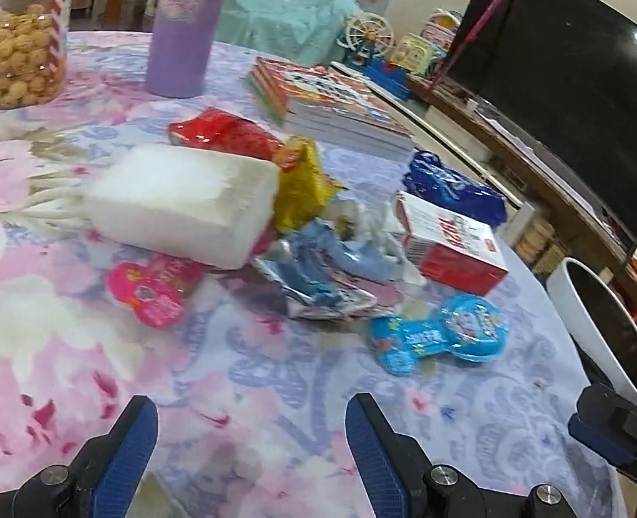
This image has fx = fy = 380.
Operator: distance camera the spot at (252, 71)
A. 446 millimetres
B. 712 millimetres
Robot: A
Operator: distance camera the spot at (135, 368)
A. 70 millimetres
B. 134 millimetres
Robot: B
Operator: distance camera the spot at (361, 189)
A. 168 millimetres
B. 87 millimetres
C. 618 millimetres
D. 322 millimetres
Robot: D
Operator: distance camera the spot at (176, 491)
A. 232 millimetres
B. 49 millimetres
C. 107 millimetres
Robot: C
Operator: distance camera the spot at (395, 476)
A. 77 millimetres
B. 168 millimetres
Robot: A
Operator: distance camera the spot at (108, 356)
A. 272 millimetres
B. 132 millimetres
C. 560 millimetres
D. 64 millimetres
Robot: B
